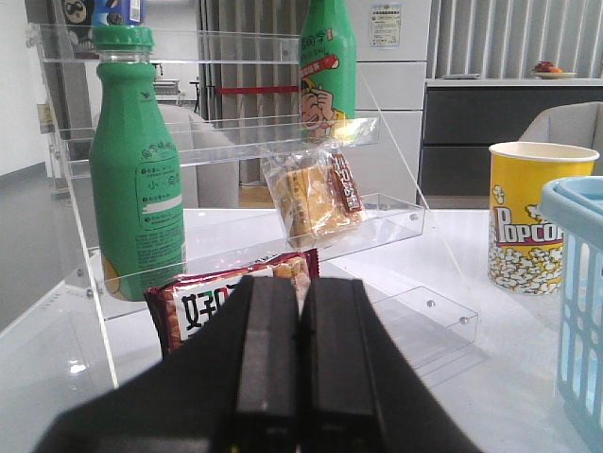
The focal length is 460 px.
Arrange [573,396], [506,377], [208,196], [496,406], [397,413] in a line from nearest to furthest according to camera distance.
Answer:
[397,413] → [573,396] → [496,406] → [506,377] → [208,196]

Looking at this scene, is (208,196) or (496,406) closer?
(496,406)

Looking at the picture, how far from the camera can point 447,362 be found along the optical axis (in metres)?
0.46

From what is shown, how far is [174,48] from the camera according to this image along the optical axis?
0.47 metres

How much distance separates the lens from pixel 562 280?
381mm

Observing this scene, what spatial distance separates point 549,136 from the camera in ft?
5.33

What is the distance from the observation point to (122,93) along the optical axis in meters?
0.33

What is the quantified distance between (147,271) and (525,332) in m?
0.40

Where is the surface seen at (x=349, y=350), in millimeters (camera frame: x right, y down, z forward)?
(9, 22, 85)

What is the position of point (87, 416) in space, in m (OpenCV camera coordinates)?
(-0.028, 0.025, 0.062)

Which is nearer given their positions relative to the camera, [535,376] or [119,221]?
[119,221]

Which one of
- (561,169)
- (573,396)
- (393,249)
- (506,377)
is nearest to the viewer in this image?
(573,396)

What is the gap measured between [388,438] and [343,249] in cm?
39.9

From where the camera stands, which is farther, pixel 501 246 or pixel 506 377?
pixel 501 246

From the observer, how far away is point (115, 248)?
1.165 ft

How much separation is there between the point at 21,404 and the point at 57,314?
0.515 ft

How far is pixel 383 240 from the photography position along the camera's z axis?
49.0cm

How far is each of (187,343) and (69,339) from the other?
488 millimetres

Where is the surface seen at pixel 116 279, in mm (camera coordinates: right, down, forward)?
(-140, 40, 357)

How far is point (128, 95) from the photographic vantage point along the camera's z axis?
1.085 feet

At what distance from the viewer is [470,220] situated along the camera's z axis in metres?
0.87

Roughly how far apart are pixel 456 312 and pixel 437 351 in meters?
0.06

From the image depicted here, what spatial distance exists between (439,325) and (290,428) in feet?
1.59
